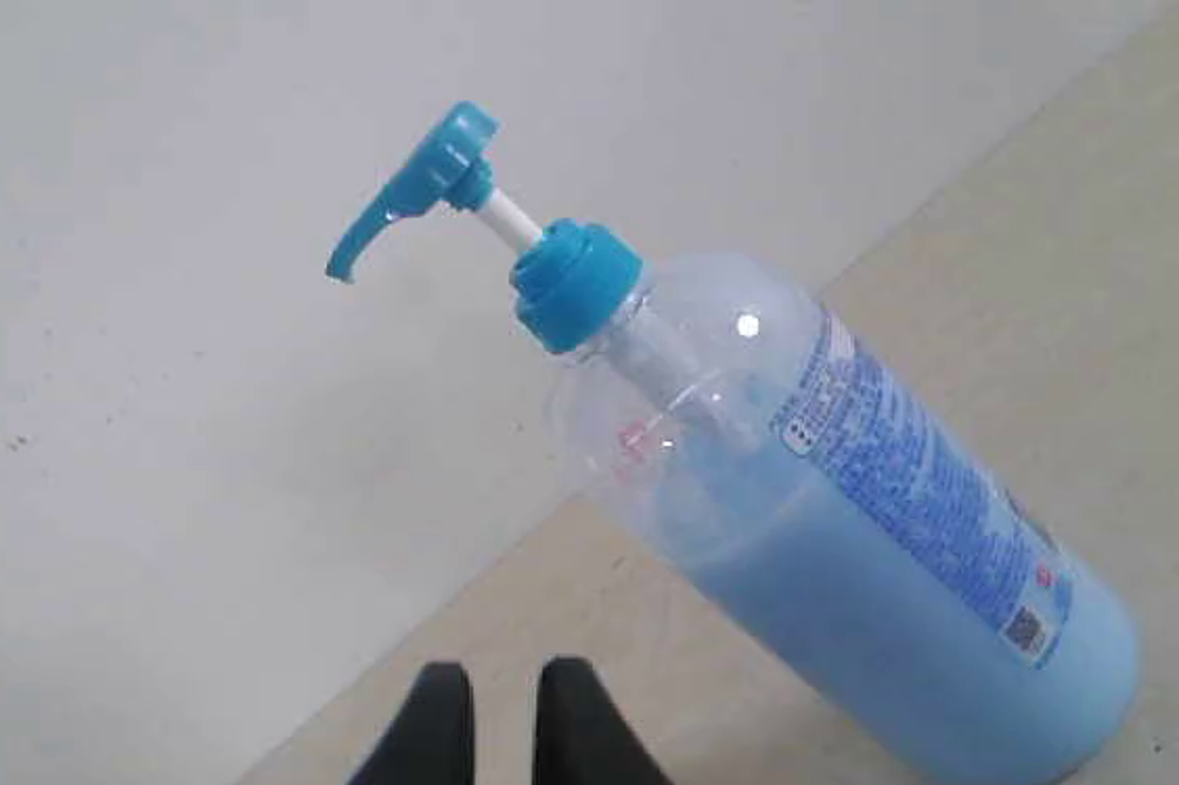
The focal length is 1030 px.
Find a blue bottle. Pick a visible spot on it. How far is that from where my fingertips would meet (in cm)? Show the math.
Where the fingertips would meet: pixel (501, 738), depth ≈ 12.0 cm
Blue bottle: pixel (729, 419), depth ≈ 26.1 cm
Forward = object depth - fingertip depth = 26.1 - 12.0 = 14.1 cm
Right of the fingertips ≈ 5.7 cm
Down from the fingertips ≈ -4.3 cm
Straight-line distance = √(forward² + right² + down²) = √(14.1² + 5.7² + (-4.3)²) = 15.8 cm
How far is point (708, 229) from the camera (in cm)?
63.1
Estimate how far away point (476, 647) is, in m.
0.719
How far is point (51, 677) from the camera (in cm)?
85.0
